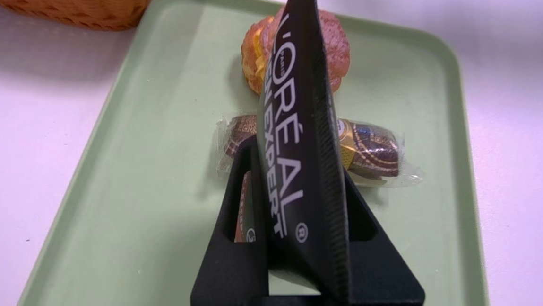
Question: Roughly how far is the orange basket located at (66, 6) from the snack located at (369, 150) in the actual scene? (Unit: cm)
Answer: ~24.0 centimetres

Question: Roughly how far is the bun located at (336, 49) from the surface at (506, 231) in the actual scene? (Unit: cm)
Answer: ~17.8 centimetres

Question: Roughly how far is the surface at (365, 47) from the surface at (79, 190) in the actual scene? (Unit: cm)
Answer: ~25.4 centimetres

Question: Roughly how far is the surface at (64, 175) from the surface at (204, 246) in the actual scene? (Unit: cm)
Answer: ~10.8 centimetres

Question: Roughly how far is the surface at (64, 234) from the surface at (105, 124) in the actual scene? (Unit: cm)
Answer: ~7.8 centimetres

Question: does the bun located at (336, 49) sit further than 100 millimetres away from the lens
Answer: yes

